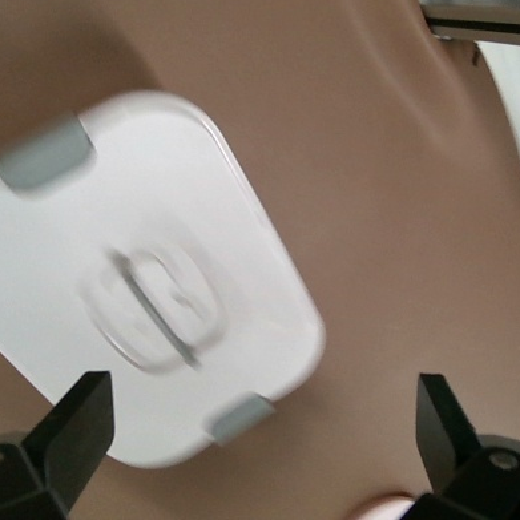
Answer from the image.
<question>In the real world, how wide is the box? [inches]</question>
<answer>9.3</answer>
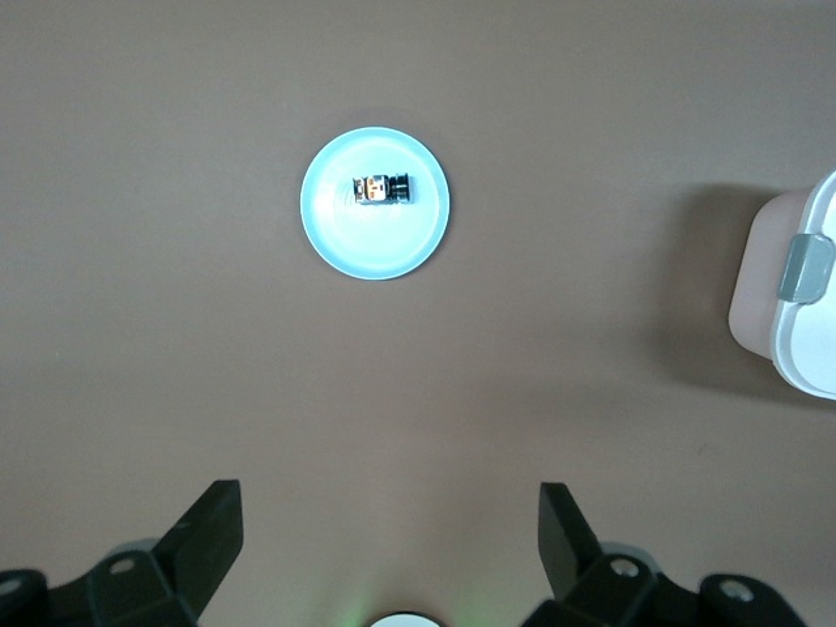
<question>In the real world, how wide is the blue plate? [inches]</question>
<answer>7.3</answer>
